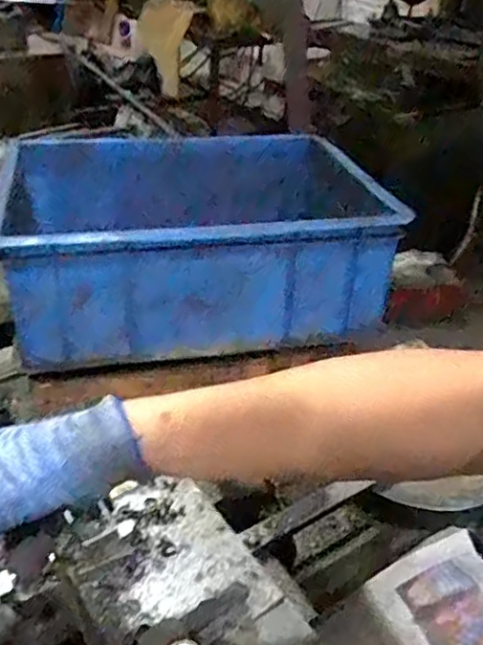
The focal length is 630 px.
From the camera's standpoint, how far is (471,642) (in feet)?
1.916

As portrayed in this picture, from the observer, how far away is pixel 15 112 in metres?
1.178

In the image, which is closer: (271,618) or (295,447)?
(295,447)

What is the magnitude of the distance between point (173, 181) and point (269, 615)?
598 millimetres

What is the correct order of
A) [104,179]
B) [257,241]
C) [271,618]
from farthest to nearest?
[104,179]
[257,241]
[271,618]

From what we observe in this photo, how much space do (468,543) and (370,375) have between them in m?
0.426

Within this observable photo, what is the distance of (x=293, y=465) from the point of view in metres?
0.341

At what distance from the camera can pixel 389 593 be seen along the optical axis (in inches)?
23.20

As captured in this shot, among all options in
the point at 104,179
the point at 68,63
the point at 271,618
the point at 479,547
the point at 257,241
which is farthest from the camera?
the point at 68,63

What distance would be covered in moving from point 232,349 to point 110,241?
177mm

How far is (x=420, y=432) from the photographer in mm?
329

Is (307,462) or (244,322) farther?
(244,322)

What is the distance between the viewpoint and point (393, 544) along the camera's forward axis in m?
0.564

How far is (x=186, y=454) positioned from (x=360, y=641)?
1.108 feet

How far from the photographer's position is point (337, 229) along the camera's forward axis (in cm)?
60.5

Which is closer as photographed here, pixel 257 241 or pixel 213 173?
pixel 257 241

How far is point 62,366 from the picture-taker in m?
0.619

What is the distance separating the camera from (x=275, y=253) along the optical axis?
60.9cm

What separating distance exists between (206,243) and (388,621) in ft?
1.270

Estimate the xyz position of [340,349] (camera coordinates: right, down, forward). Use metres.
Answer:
(0.107, 0.030, 0.681)

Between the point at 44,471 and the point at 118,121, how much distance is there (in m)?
1.147

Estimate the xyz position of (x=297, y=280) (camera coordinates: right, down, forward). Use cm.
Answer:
(5.7, -4.2, 63.3)

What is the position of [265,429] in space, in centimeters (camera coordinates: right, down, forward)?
(1.3, 5.7, 33.5)
